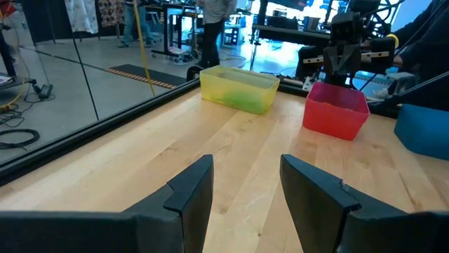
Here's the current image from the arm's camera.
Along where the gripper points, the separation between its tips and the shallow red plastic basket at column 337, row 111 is 356 mm.
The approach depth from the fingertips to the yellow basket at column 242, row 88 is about 438 mm.
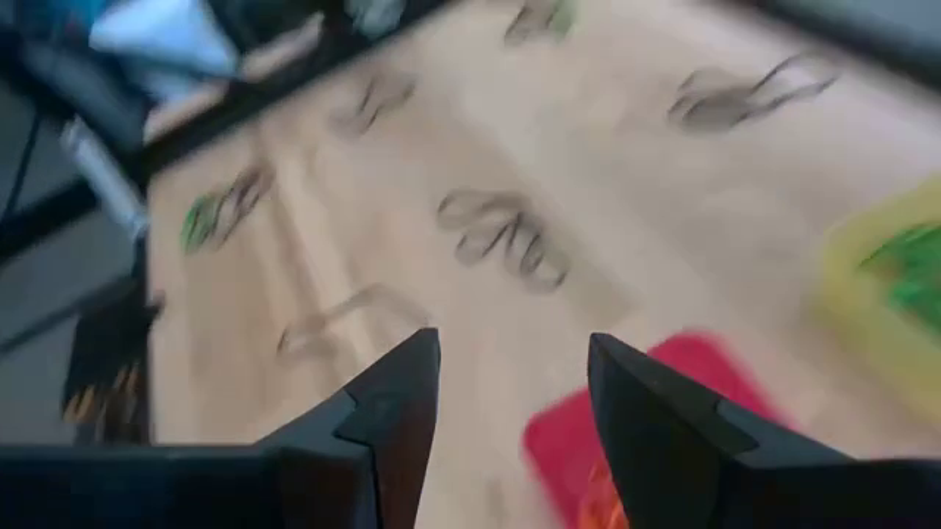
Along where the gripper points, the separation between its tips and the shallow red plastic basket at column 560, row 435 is 134 mm.
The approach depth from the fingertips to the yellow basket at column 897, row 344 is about 164 mm.
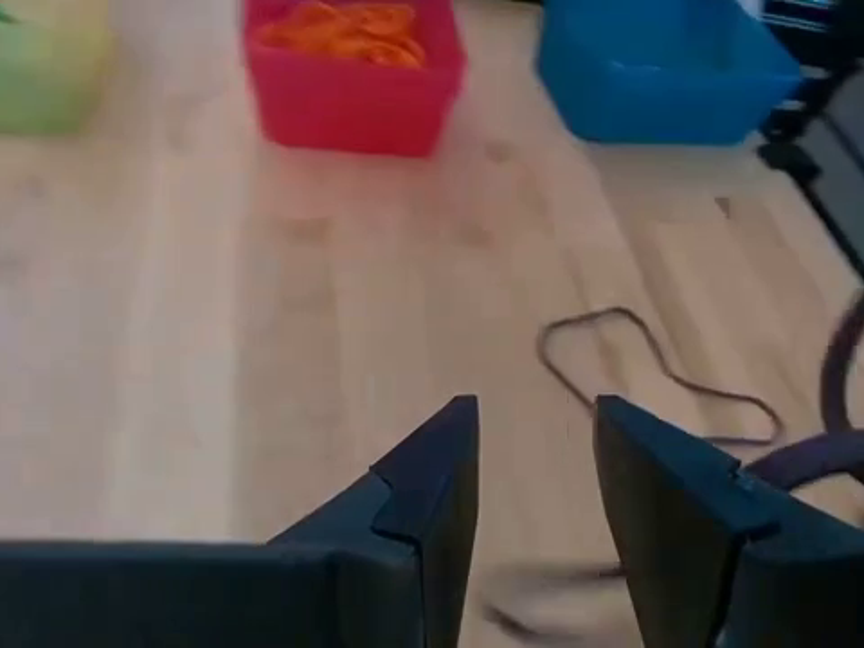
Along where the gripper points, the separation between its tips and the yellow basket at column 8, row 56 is 210 mm.
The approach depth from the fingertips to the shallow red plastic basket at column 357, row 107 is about 266 mm.
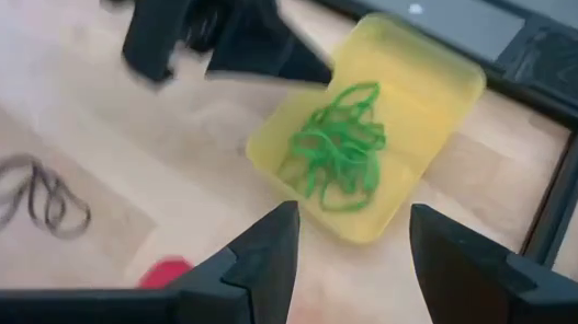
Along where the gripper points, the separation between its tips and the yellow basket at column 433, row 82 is 259 mm.
